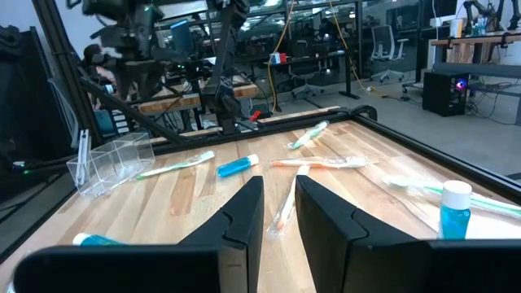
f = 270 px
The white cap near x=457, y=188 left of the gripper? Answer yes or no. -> no
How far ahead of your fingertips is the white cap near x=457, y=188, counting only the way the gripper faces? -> ~124 millimetres
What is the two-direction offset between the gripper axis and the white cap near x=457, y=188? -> right: 176 millimetres; down: 70 millimetres
